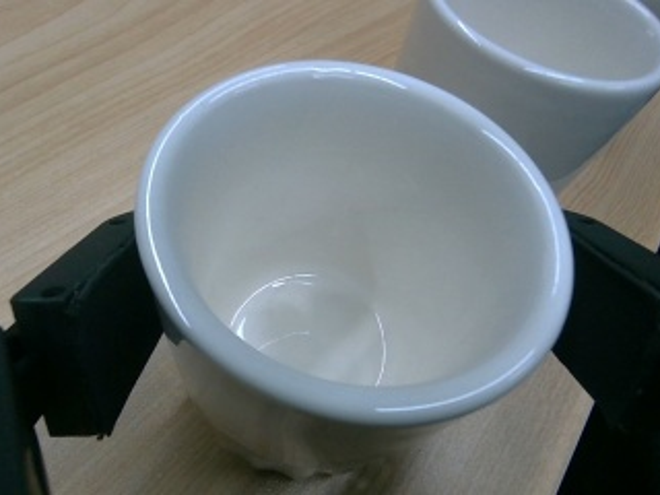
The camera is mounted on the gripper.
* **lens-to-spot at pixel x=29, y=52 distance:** 17.0 cm
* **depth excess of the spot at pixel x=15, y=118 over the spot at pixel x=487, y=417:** 2.8 cm
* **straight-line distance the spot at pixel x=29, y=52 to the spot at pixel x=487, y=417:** 20.7 cm
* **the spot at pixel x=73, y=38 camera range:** 17.9 cm
